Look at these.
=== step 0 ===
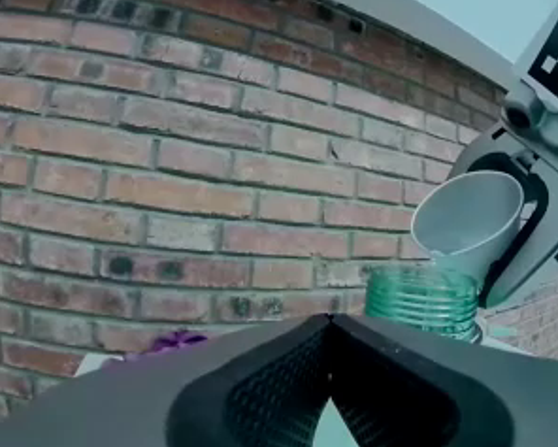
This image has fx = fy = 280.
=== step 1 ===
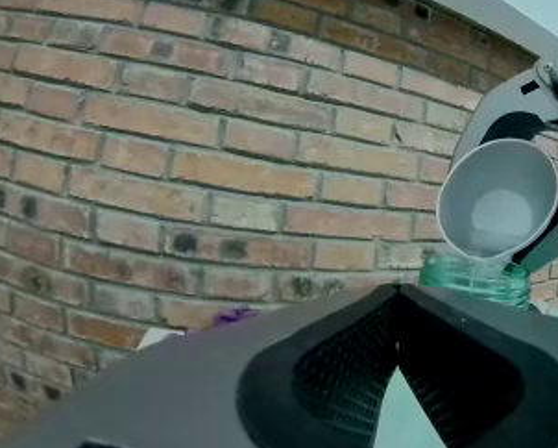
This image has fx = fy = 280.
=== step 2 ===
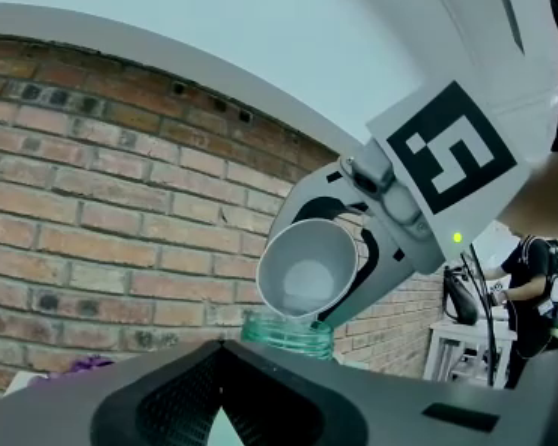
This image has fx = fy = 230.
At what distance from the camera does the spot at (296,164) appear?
70 centimeters
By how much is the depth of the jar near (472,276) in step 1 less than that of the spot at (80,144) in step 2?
20 centimeters
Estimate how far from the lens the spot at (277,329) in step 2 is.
14 centimeters
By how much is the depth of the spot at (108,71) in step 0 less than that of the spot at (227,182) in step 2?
14 centimeters
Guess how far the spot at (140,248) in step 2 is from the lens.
39 centimeters
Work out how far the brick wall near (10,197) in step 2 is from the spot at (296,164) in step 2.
72 centimeters
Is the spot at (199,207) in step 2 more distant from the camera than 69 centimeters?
no
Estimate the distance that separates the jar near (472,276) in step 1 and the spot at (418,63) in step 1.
50 centimeters
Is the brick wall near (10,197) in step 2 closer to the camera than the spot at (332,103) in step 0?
yes
